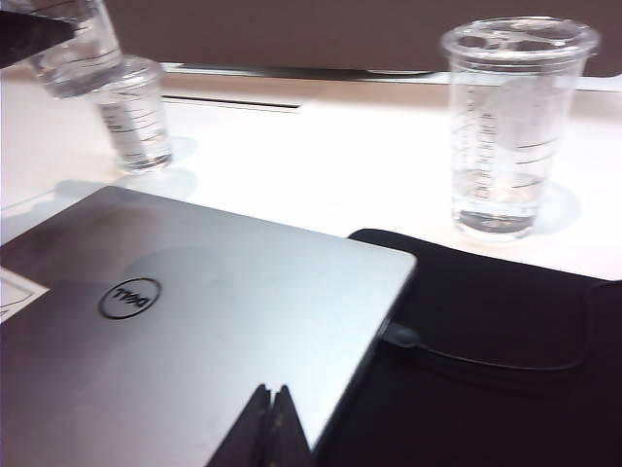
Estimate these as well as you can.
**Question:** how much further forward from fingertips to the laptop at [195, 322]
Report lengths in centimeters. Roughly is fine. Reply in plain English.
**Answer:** The approach depth from the fingertips to the laptop at [195, 322] is about 14 centimetres.

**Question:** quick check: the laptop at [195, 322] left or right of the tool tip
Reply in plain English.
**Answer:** Aligning the TCP with the laptop at [195, 322] requires a shift to the left.

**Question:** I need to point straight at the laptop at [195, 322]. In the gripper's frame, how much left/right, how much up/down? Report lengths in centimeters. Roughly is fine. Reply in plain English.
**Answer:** The in-plane displacement from the gripper axis to the laptop at [195, 322] amounts to 7 centimetres left and 11 centimetres down.

